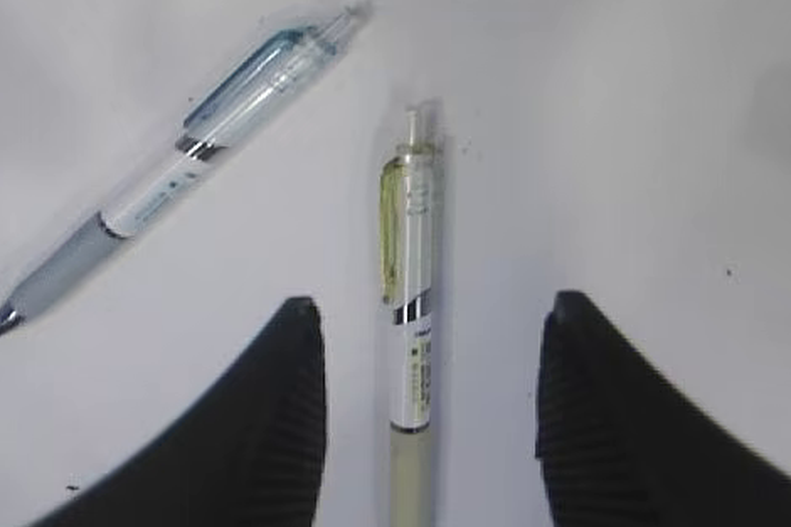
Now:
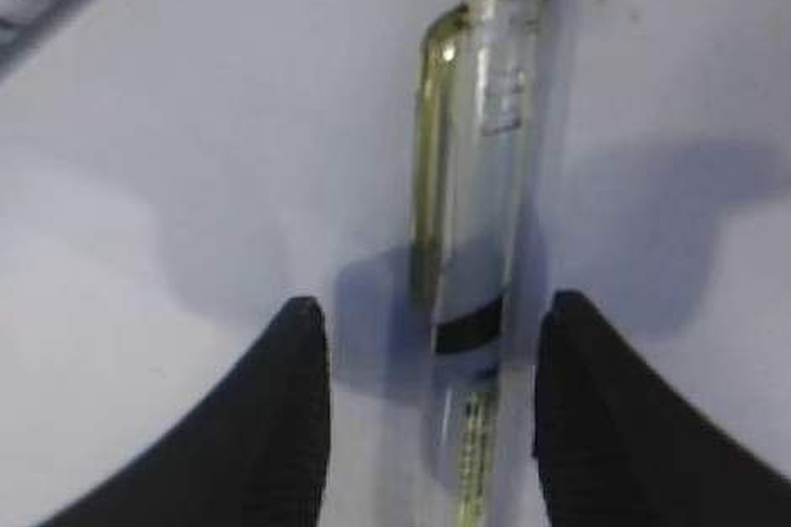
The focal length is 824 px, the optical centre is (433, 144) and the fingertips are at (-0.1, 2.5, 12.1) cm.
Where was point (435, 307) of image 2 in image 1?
[392, 301]
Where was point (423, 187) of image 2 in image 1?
[386, 242]
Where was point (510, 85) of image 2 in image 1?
[421, 192]
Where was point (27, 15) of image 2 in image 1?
[202, 171]
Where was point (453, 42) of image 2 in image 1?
[394, 174]
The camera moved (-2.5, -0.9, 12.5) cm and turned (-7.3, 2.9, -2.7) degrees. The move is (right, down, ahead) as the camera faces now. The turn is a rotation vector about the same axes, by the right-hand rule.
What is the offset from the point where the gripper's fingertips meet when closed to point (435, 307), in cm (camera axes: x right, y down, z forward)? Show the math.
Same point in image 1: (392, 301)
Lens distortion: small
Without the rotation = (392, 301) rotated by (7.3, -2.9, 2.7) degrees = (346, 192)
Parallax in y = 192 - 307 = -115 px
Pixels from centre = 192 - 144 = 48 px
Depth = (focal length · move down - pixels from centre · move ahead) / parallax = (824 · (-0.9) - 48 · 12.5) / (-115) = (-741.6 - 600) / (-115) = -1341.6 / (-115) = 11.7 cm
Right of the camera = (x - centre x) · depth / focal length = (435 - 433) · 11.7 / 824 = 0.0 cm
Down from the camera = (y - centre y) · depth / focal length = (307 - 144) · 11.7 / 824 = 2.3 cm
Offset = (right, down, depth) - fingertips = (0.0, 2.3, 11.7) - (-0.1, 2.5, 12.1) = (0.1, -0.2, -0.4) cm
Is that point where the fingertips would close? yes
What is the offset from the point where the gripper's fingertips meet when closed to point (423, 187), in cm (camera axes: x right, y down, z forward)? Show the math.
Same point in image 1: (386, 242)
Lens distortion: small
Without the rotation = (386, 242) rotated by (7.3, -2.9, 2.7) degrees = (342, 133)
Parallax in x = 342 - 423 = -81 px
Pixels from centre = 342 - 433 = -91 px
Depth = (focal length · move right - pixels from centre · move ahead) / parallax = (824 · (-2.5) - (-91) · 12.5) / (-81) = (-2060 - (-1137.5)) / (-81) = -922.5 / (-81) = 11.4 cm
Right of the camera = (x - centre x) · depth / focal length = (423 - 433) · 11.4 / 824 = -0.1 cm
Down from the camera = (y - centre y) · depth / focal length = (187 - 144) · 11.4 / 824 = 0.6 cm
Offset = (right, down, depth) - fingertips = (-0.1, 0.6, 11.4) - (-0.1, 2.5, 12.1) = (0.0, -1.9, -0.7) cm
Is that point where the fingertips would close? no
